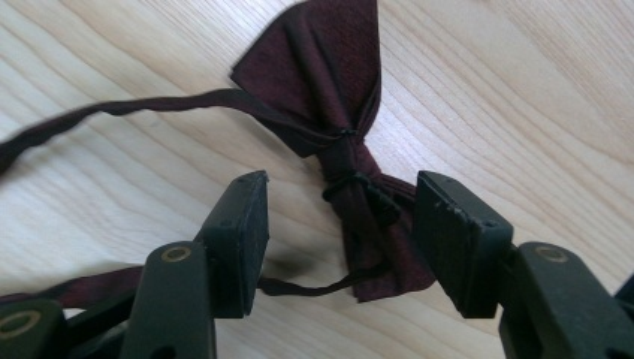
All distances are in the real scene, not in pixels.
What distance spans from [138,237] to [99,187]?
25 mm

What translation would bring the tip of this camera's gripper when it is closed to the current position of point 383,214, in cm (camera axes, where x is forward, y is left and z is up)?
(0.5, -1.5, -0.6)

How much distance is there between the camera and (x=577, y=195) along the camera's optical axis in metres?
0.15

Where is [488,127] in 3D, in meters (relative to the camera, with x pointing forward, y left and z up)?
(0.143, -0.076, 0.023)

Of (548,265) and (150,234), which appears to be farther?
(150,234)

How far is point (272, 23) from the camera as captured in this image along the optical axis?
0.11 m

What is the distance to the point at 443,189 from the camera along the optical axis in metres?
0.09

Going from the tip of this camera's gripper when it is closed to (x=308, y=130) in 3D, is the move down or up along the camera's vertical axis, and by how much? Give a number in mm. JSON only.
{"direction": "up", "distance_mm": 23}

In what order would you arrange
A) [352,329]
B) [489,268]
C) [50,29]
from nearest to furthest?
[489,268]
[50,29]
[352,329]

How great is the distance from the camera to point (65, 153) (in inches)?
4.95

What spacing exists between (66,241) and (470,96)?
0.586 ft

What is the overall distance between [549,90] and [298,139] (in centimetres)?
11.7

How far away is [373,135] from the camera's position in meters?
0.14

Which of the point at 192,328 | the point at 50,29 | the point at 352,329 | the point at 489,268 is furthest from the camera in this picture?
the point at 352,329

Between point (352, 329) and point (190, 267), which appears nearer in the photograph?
point (190, 267)

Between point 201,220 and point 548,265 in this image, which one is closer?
point 548,265

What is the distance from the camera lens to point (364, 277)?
13.1 cm

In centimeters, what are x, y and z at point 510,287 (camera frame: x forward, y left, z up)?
(6.8, -4.1, -2.3)

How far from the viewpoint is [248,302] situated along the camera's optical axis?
76mm

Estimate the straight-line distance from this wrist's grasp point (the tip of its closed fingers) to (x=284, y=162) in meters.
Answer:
0.04

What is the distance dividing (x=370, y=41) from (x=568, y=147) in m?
0.11

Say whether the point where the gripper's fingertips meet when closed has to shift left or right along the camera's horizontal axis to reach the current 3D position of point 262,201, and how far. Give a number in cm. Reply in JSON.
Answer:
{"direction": "left", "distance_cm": 2.5}

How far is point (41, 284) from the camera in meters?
0.13

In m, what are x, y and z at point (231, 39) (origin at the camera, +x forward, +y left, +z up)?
(0.126, 0.033, 0.054)

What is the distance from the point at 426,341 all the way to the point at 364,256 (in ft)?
0.21

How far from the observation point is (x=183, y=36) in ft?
0.41

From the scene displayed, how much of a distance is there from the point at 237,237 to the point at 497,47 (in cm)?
13.5
